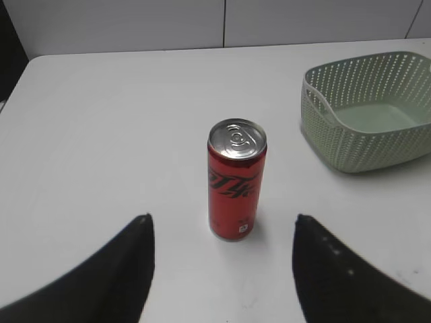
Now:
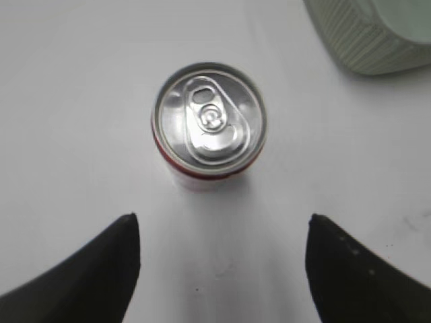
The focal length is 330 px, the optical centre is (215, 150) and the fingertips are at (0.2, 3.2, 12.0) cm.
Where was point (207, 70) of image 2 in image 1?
[235, 121]
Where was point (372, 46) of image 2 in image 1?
[341, 143]
